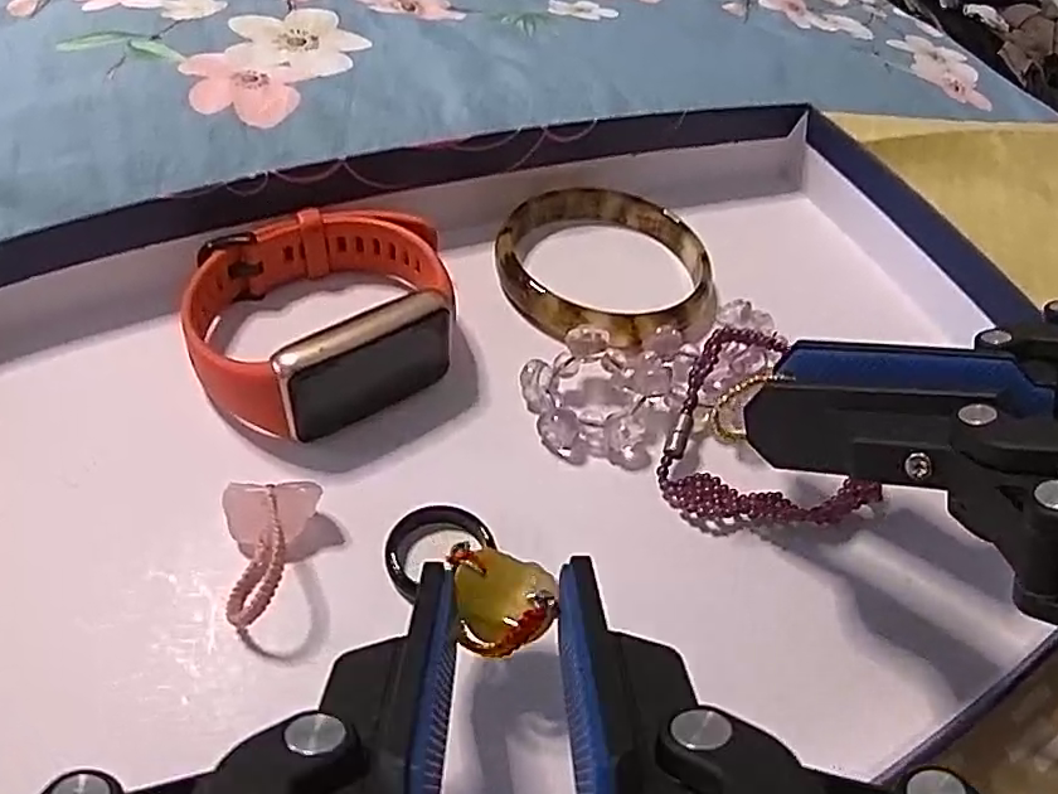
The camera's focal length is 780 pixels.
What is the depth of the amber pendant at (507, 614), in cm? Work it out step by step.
True size ≈ 1.8 cm
Edges: (498, 549), (513, 653)
Apparent size = √((513 − 498)² + (653 − 549)²) = 105 px
Distance from the camera = focal length × true size ÷ apparent size = 780 × 1.8 ÷ 105 = 13.4 cm
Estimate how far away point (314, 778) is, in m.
0.072
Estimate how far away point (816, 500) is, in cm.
17.2
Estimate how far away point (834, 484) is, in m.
0.177
